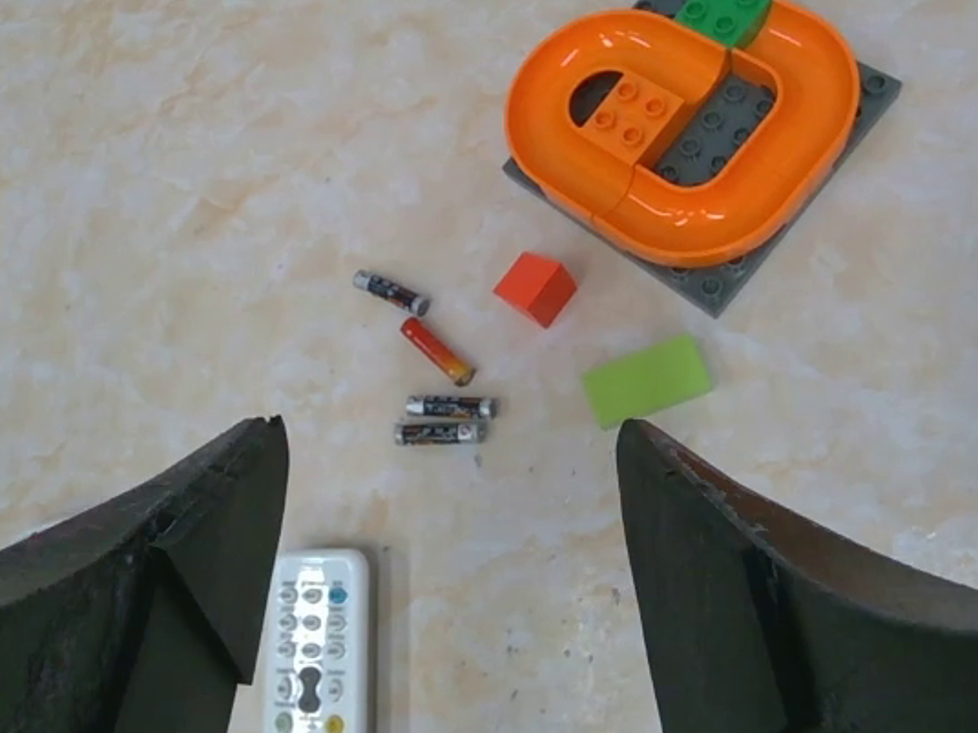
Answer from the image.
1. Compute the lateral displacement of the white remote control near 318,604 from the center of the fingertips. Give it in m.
left 0.061 m
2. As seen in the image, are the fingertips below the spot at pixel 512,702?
no
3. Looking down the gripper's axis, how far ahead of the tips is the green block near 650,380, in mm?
roughly 118 mm
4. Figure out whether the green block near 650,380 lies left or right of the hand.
right
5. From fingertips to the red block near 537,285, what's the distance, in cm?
roughly 20.4 cm
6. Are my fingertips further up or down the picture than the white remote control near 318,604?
up
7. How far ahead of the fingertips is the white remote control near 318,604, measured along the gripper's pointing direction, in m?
roughly 0.051 m
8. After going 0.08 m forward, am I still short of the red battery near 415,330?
yes
